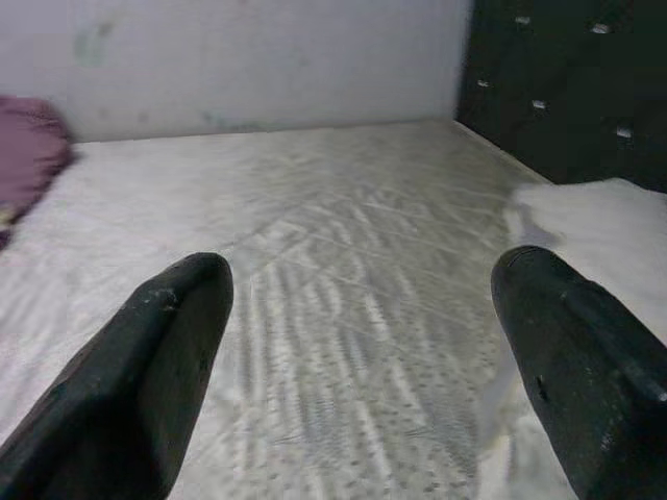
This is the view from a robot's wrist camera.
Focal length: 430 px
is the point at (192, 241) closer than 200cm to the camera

yes

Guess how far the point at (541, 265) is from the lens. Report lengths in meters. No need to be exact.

0.09m

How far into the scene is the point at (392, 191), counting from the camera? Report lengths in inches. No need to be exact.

38in

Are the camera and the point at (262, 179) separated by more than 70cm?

yes

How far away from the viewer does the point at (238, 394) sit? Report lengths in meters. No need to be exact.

0.52m

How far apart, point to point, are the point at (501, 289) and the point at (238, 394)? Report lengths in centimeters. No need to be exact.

48cm

